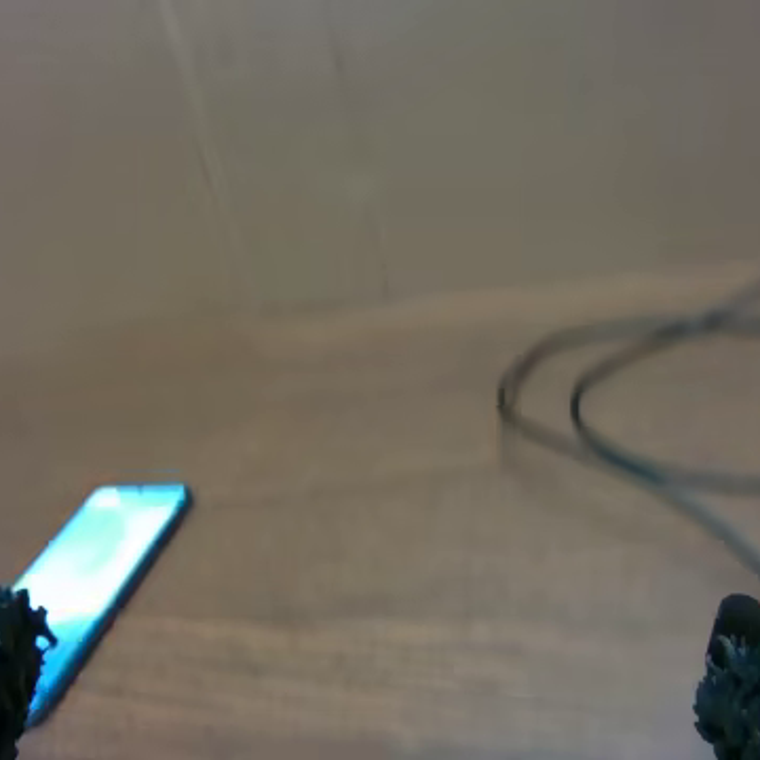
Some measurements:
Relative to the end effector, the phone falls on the left.
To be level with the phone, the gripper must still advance 23 centimeters.
